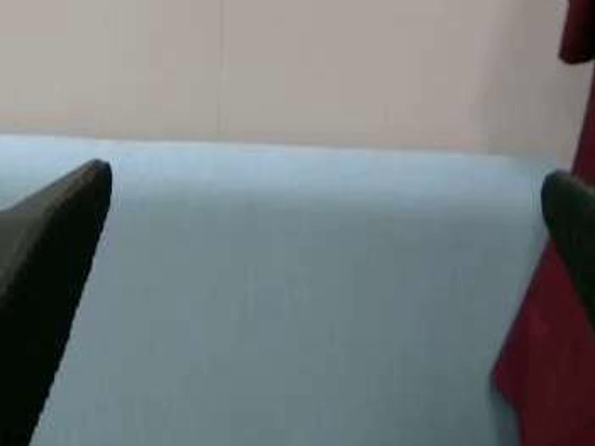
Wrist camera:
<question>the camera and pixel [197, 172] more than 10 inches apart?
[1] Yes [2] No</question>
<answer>1</answer>
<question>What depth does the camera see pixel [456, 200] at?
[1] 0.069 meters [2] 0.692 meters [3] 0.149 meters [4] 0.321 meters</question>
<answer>2</answer>
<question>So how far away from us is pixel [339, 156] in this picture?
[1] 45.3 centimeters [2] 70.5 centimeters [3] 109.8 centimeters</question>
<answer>2</answer>
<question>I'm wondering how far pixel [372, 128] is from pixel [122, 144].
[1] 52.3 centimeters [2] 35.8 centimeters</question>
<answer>2</answer>
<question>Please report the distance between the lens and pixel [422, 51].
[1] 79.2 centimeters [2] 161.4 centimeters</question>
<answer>1</answer>
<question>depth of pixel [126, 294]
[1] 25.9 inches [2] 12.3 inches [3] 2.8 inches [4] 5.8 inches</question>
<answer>1</answer>
